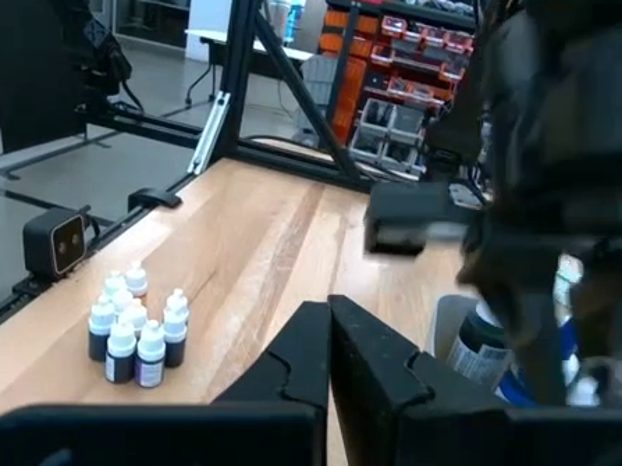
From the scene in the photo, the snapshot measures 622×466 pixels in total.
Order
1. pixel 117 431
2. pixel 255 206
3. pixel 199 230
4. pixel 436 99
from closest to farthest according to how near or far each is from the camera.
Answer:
pixel 117 431 < pixel 199 230 < pixel 255 206 < pixel 436 99

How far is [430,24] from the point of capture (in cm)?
223.8

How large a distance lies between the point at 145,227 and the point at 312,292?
0.663ft

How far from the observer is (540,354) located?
7.75 inches

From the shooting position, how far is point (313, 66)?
8.518ft

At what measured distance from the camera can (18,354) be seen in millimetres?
295

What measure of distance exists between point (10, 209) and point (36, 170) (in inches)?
20.27

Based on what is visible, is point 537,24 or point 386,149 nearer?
point 537,24

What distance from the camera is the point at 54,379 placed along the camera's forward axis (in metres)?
0.285

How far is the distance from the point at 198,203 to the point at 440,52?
2.061 metres

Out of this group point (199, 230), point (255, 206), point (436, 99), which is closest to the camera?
point (199, 230)

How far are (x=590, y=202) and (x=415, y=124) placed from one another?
2.230m

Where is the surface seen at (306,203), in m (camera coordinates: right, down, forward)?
(-0.007, -0.042, 0.658)

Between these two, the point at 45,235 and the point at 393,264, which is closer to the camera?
the point at 45,235

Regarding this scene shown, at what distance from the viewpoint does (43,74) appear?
2.513 m

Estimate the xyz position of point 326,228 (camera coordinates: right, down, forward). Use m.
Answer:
(0.019, -0.005, 0.597)

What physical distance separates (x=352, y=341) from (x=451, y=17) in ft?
7.789

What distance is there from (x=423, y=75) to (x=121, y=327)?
2379mm

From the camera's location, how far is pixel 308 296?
0.441 metres

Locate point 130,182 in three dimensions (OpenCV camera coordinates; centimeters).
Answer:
(-103.8, -28.7, 253.3)

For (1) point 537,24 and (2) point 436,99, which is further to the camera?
(2) point 436,99

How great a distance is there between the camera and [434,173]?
0.744m

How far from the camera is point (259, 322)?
1.278 ft
